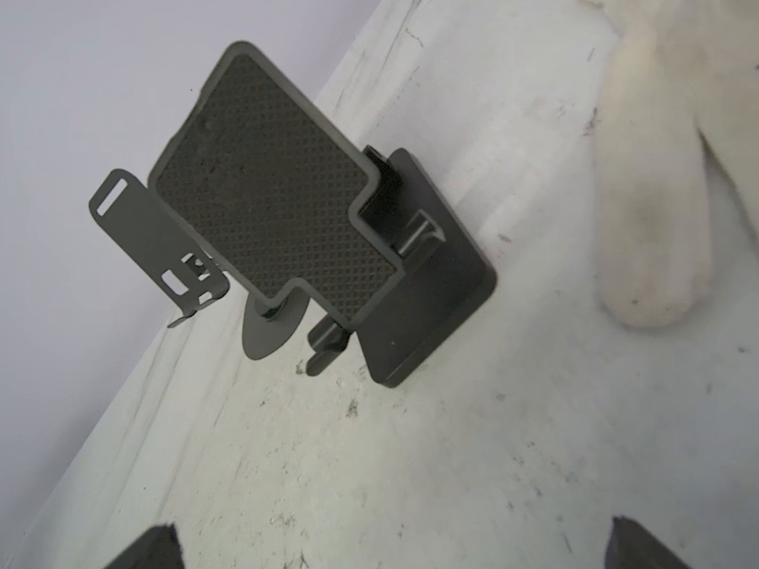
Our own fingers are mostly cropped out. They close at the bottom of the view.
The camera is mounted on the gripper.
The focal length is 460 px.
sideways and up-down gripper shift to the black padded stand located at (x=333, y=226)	left 2 centimetres and up 3 centimetres
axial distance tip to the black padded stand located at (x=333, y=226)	10 centimetres
